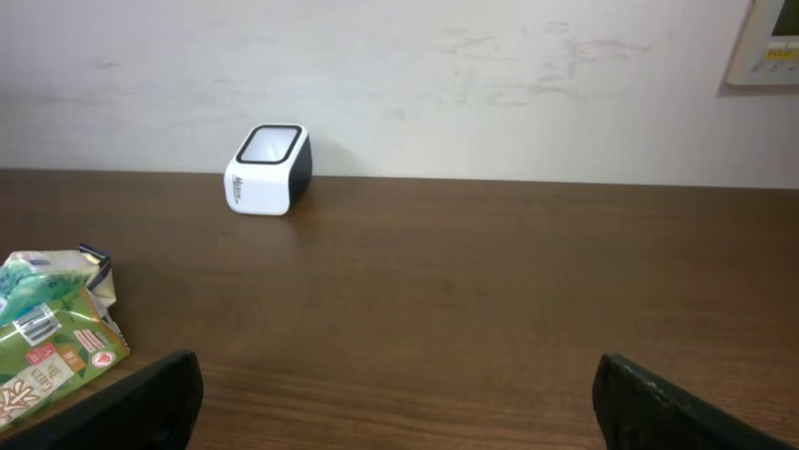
TCP lateral offset to the snack bag at (63,344): Left 0.24 meters
remaining TCP advance to the snack bag at (63,344): 0.15 meters
